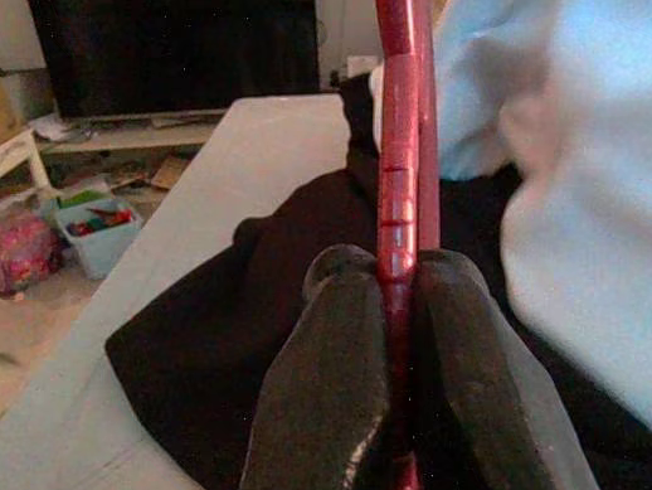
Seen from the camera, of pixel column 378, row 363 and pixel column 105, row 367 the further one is pixel column 105, row 367.
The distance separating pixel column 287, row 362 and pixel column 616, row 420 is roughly 0.170 m.
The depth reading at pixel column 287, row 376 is 0.065 m.
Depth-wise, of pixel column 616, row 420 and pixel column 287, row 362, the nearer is pixel column 287, row 362.
